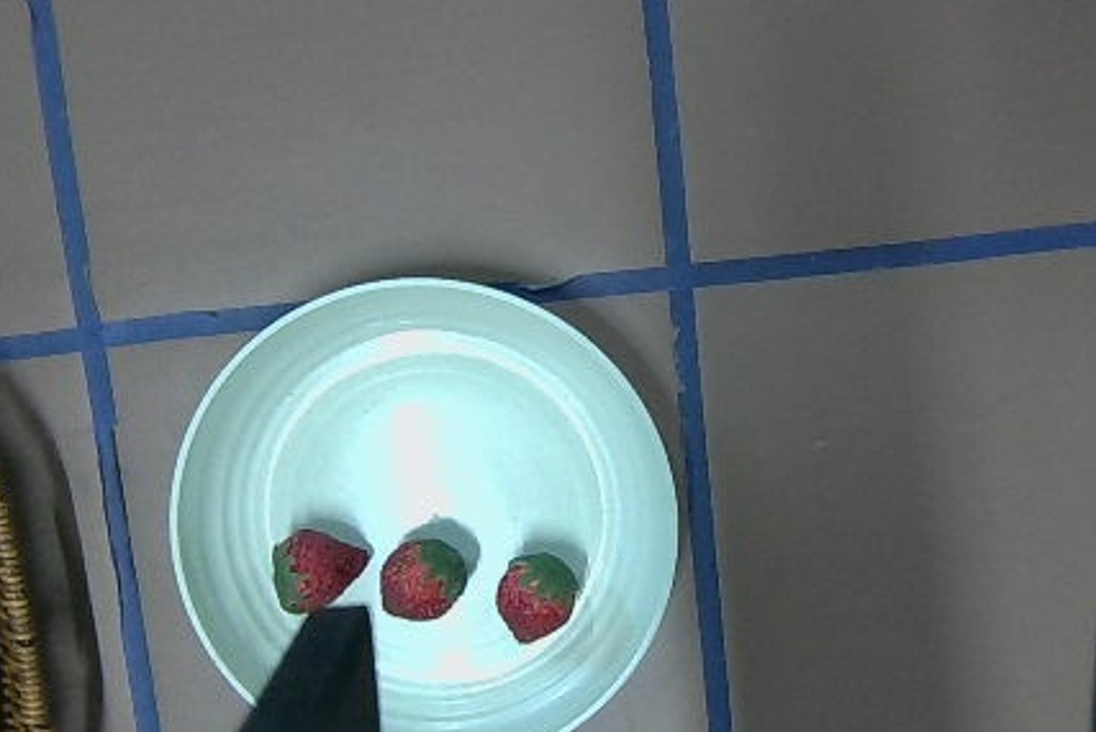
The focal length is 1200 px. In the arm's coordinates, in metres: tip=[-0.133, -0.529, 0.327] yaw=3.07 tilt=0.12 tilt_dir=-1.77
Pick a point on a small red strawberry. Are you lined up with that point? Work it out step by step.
Small red strawberry: at (537, 589)
Spot straight below the gripper: (682, 370)
Gap right in the image ≈ -0.057 m
Gap up in the image ≈ -0.080 m
Image right, in the arm's axes = (cos(yaw), sin(yaw)) = (cos(3.07), sin(3.07)) = (-0.997, 0.072)
Image up, in the arm's axes = (-sin(yaw), cos(yaw)) = (-0.072, -0.997)
Move = gap right · image right + gap up · image up = -0.057 · (-0.997, 0.072) + (-0.080) · (-0.072, -0.997) = (0.063, 0.076) m
New position = tip + move = (-0.133, -0.529) + (0.063, 0.076) = (-0.070, -0.453) m
Distance to move = √(0.063² + 0.076²) = 0.099 m
Lined up (within 0.02 m)? 0.099 ≥ 0.02, so no
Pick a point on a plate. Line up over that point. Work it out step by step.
Plate: at (401, 409)
Spot straight below the gripper: (682, 370)
Gap right in the image ≈ -0.112 m
Gap up in the image ≈ -0.013 m
Image right, in the arm's axes = (cos(yaw), sin(yaw)) = (cos(3.07), sin(3.07)) = (-0.997, 0.072)
Image up, in the arm's axes = (-sin(yaw), cos(yaw)) = (-0.072, -0.997)
Move = gap right · image right + gap up · image up = -0.112 · (-0.997, 0.072) + (-0.013) · (-0.072, -0.997) = (0.113, 0.005) m
New position = tip + move = (-0.133, -0.529) + (0.113, 0.005) = (-0.020, -0.524) m
Distance to move = √(0.113² + 0.005²) = 0.113 m
Lined up to begin with (within 0.02 m)? 0.113 ≥ 0.02, so no
